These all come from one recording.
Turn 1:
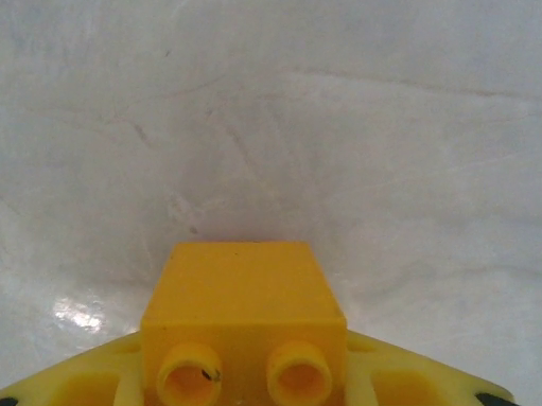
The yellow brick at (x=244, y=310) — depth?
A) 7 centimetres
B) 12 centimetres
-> A)
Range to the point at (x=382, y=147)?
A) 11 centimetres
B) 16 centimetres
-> A)
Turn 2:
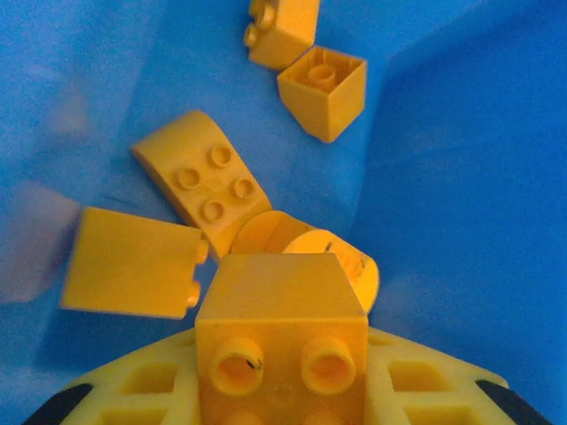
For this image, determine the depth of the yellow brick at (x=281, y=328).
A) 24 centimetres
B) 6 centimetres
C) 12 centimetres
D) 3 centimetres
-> B)
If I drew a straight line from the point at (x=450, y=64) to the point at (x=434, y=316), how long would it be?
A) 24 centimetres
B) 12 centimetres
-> B)
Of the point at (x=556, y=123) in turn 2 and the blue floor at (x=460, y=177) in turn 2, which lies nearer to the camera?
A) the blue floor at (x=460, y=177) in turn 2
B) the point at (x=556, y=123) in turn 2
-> B)
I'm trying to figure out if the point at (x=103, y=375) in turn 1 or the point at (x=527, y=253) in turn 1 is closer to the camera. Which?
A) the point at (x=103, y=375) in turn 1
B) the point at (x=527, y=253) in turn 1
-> A)
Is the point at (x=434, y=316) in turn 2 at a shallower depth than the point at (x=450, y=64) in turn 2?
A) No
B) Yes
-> B)
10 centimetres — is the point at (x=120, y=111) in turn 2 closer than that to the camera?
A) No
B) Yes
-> A)
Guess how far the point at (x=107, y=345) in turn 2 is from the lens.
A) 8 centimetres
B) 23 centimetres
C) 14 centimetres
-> C)
